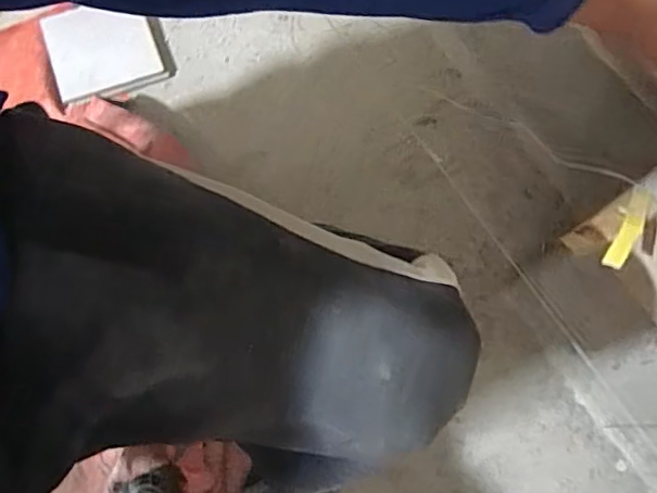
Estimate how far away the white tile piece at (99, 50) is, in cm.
92.7
